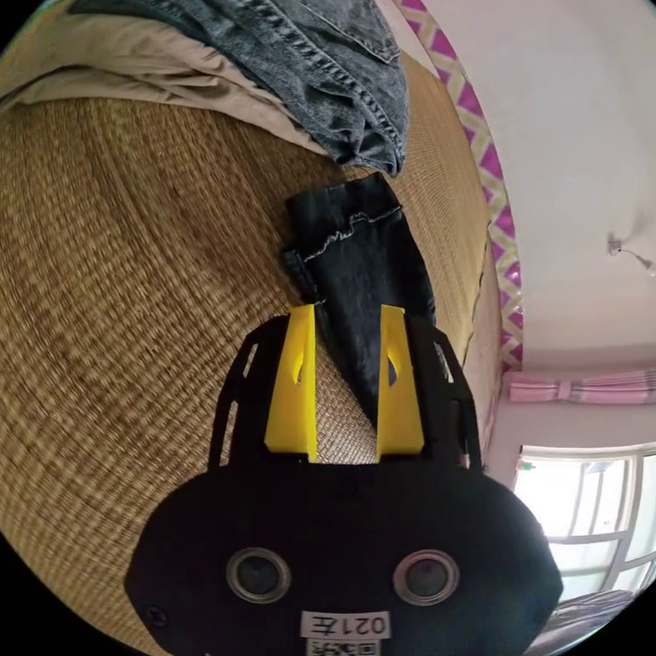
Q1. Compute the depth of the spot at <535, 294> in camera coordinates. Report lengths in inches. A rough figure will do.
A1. About 48 in

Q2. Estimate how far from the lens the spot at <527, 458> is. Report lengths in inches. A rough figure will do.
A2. About 48 in

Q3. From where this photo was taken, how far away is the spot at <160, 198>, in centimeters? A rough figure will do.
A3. About 11 cm

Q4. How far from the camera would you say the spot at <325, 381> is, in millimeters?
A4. About 204 mm

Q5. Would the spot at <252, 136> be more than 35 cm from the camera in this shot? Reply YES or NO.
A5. NO

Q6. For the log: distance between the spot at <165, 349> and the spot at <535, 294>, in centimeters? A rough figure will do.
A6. About 187 cm

